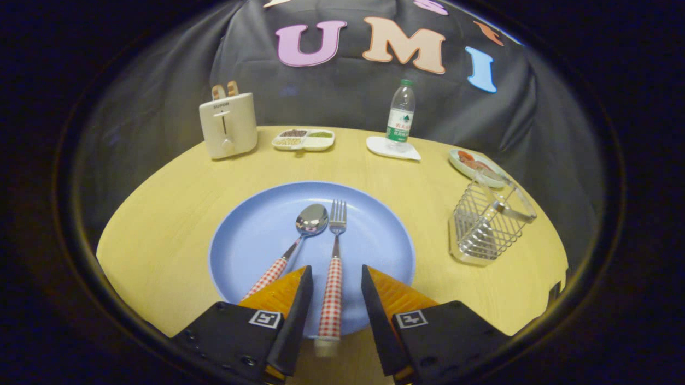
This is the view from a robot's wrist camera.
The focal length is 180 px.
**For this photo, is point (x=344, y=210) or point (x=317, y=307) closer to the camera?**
Point (x=317, y=307).

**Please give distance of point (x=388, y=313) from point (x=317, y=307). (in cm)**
8.1 cm.

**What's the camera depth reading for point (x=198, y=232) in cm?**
18.3 cm.

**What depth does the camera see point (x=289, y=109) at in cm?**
66.7 cm.

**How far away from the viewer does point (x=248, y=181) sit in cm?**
29.7 cm.

